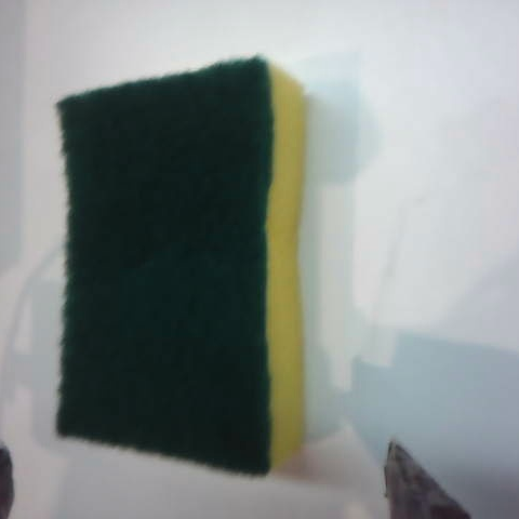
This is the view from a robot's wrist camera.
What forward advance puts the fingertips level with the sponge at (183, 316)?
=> 5 cm
